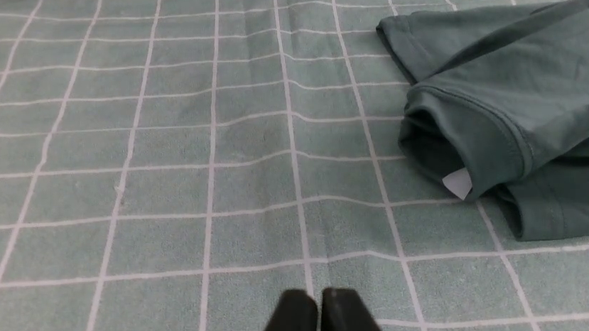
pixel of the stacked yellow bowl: Can't see any stacked yellow bowl.
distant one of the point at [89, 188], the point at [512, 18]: The point at [512, 18].
